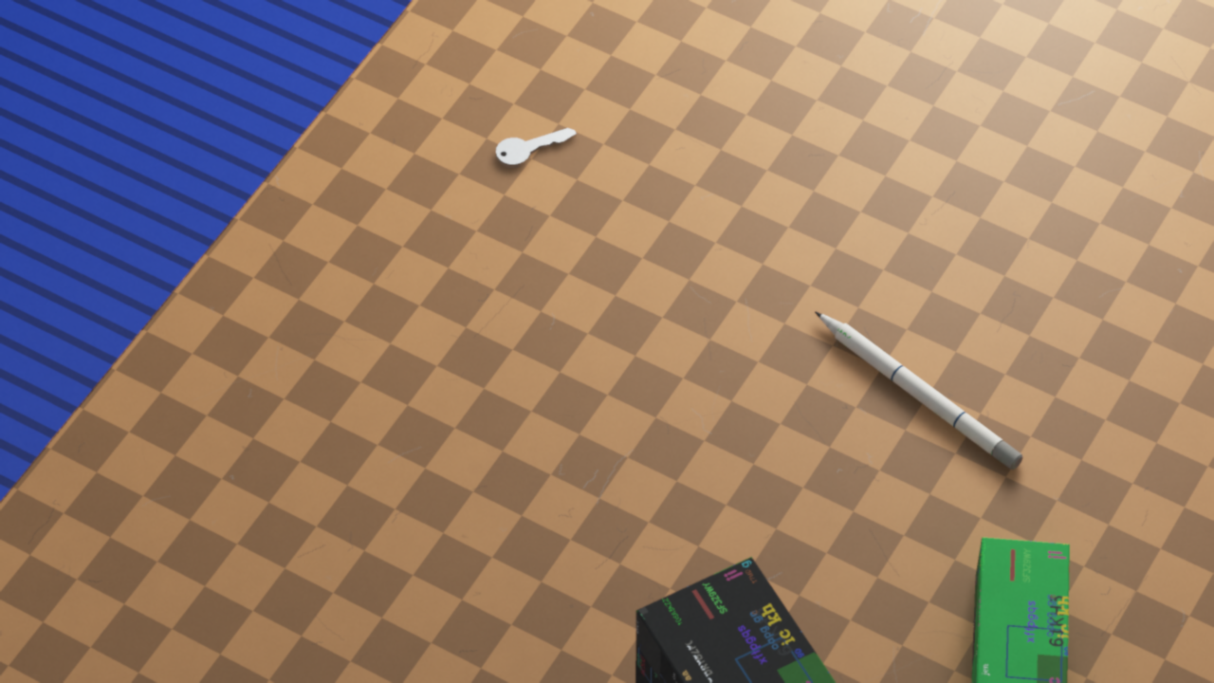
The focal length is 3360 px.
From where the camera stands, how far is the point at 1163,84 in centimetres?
197.1

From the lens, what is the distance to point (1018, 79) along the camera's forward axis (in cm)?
197.4

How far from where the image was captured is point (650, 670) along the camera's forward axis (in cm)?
158.7

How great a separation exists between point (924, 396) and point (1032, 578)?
147mm

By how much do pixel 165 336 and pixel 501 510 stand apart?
0.727ft

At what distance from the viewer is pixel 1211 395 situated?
1840 mm

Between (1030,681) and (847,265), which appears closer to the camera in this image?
(1030,681)

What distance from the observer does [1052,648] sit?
170.0 centimetres

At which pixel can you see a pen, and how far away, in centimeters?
(924, 393), 183.0 centimeters

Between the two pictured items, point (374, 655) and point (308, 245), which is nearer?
point (374, 655)

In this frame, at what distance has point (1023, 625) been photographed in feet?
5.605

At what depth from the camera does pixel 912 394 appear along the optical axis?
183.5cm

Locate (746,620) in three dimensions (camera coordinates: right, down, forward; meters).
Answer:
(0.065, 0.130, 1.562)

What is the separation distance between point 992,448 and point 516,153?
1.096ft

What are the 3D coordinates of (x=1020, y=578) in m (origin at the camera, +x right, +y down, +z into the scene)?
(0.212, 0.122, 1.725)

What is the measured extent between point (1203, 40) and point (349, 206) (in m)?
0.516

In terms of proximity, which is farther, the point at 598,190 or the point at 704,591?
the point at 598,190

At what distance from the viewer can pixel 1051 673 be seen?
1692mm
